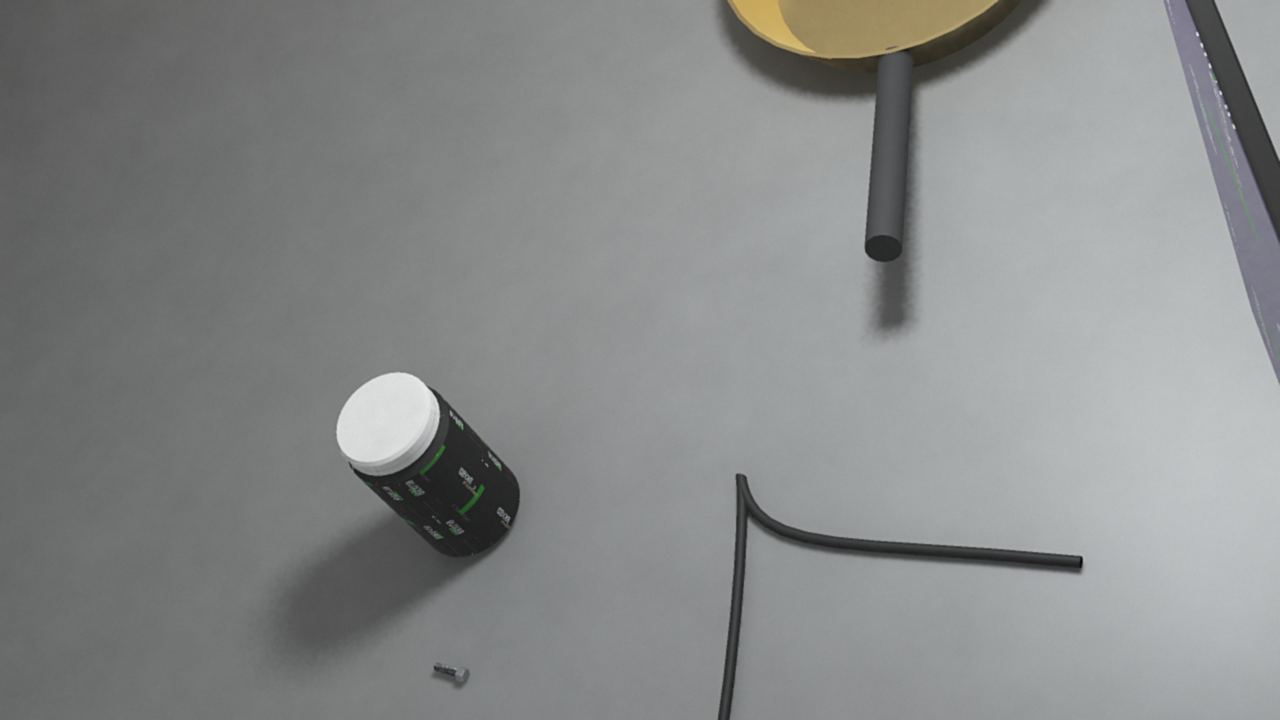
Is the spot at [828, 34] more in the foreground than the jar located at [427, 464]?
1. Yes 2. No
2
Is the spot at [780, 561] further away from the camera than the spot at [921, 5]?
1. Yes 2. No
2
Does the bolt located at [452, 671] fall at a range of less than 2 meters from the camera?
1. Yes 2. No
1
Has the spot at [1010, 64] got more than 0.61 meters of space between it and the camera?
1. Yes 2. No
1
Tell me if the spot at [741, 199] is nearer to the camera than 3 meters.
1. No 2. Yes
2
what is distance of the spot at [436, 347] to the camera
1. 1.3 meters 2. 2.8 meters 3. 0.6 meters
1
Please report the distance between the lens and the spot at [989, 548].
1. 1.1 meters 2. 0.7 meters
1
The spot at [780, 561] to the jar located at [427, 464], how far?
1. 0.4 meters 2. 0.2 meters
2
